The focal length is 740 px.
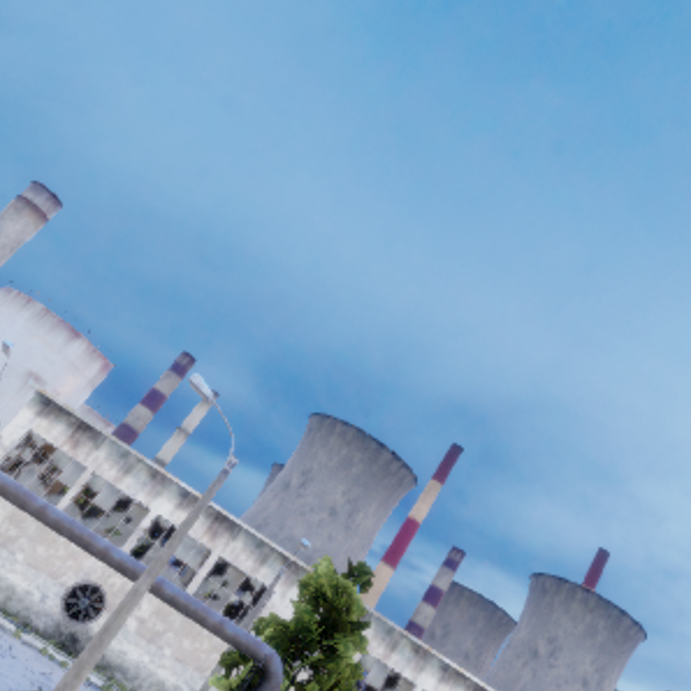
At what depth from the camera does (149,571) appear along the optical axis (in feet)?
66.2

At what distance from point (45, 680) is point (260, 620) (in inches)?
424

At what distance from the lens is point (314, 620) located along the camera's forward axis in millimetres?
25172

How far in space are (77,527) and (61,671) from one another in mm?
15389

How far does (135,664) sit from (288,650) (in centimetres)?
1835

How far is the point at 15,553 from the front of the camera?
1589 inches

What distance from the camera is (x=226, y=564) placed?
2231 inches

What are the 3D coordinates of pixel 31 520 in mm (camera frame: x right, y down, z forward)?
(-16082, 9221, 40979)

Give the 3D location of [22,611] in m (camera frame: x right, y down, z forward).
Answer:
(-16.01, 13.49, 39.60)

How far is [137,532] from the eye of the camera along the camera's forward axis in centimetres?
4177

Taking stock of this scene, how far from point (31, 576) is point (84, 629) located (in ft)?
12.7

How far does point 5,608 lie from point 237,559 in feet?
37.6

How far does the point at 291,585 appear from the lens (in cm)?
4240

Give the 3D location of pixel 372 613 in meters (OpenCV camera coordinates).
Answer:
(1.81, 15.47, 42.68)

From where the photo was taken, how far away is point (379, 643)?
139ft

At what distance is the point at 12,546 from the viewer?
133ft

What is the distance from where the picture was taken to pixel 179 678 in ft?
131
